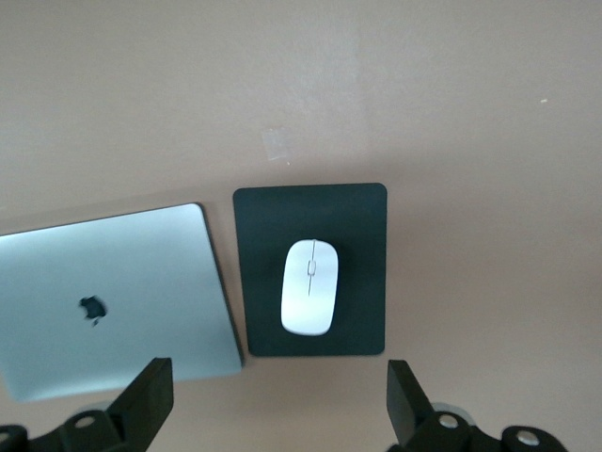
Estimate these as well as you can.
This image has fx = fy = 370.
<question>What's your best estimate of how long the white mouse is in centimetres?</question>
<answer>Approximately 11.1 centimeters.</answer>
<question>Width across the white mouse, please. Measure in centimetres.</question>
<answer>roughly 5.7 centimeters</answer>
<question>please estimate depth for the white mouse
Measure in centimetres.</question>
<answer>The camera is 39.1 centimeters from the white mouse.</answer>
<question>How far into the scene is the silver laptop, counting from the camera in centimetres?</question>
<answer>I'd estimate 41.2 centimeters.</answer>
